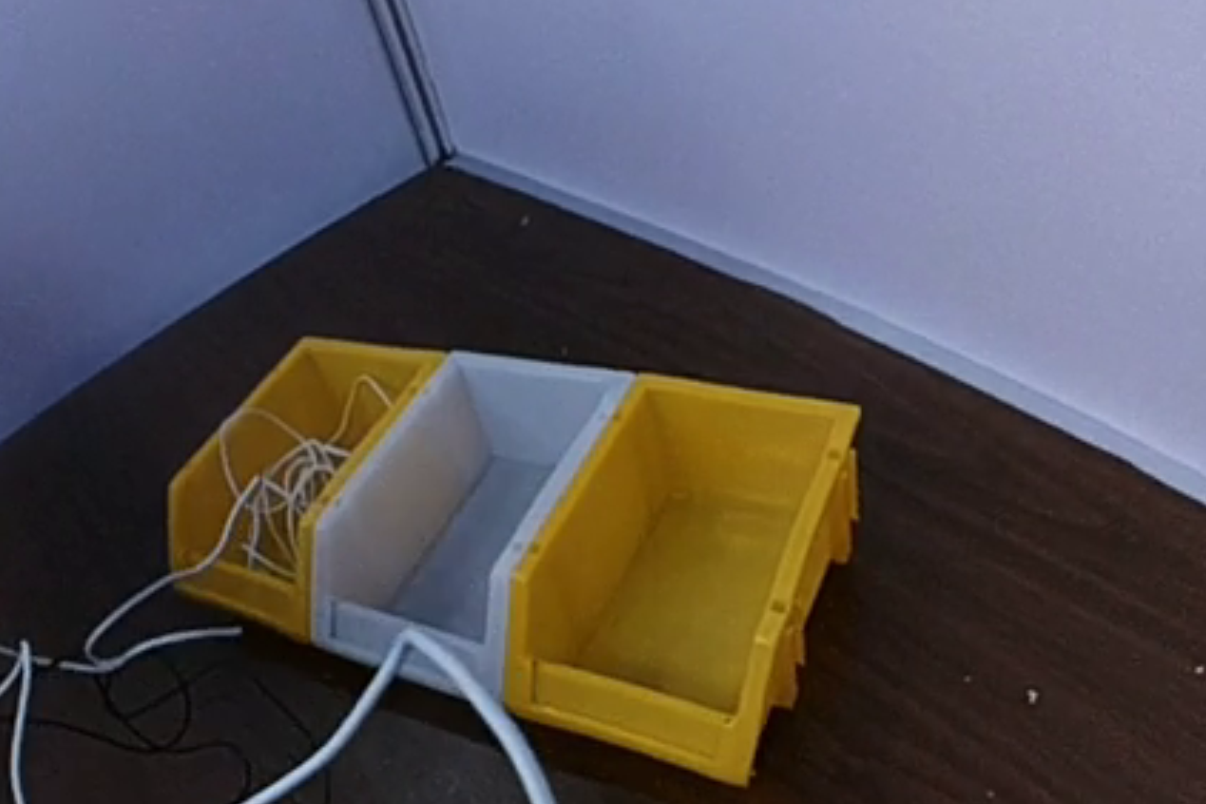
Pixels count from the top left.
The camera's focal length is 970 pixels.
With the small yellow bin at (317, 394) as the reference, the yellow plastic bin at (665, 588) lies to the right in the picture.
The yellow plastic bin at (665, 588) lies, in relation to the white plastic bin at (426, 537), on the right side of it in the image.
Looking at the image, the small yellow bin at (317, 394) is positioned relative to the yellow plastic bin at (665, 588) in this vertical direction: up.
